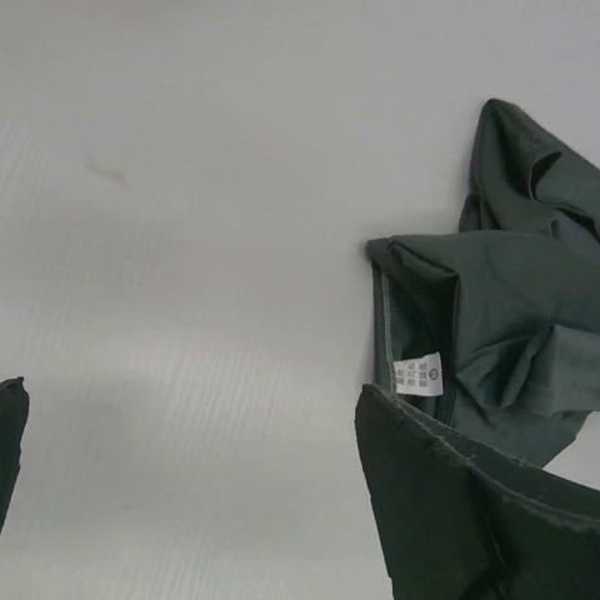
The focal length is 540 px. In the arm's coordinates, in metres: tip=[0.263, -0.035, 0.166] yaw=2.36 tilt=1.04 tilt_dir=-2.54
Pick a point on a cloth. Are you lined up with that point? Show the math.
Cloth: pixel (564, 300)
Spot straight below the gripper: (116, 392)
Error right in the image ≈ 0.279 m
Error up in the image ≈ 0.061 m
Image right, in the arm's axes = (cos(yaw), sin(yaw)) = (cos(2.36), sin(2.36)) = (-0.710, 0.704)
Image up, in the arm's axes = (-sin(yaw), cos(yaw)) = (-0.704, -0.710)
Move = error right * image right + error up * image up = 0.279 * (-0.710, 0.704) + 0.061 * (-0.704, -0.710) = (-0.241, 0.153) m
Target = tip + move = (0.263, -0.035) + (-0.241, 0.153) = (0.022, 0.118) m
Distance to move = sqrt((-0.241)^2 + 0.153^2) = 0.285 m
Lined up (within 0.02 m)? 0.285 >= 0.02, so no
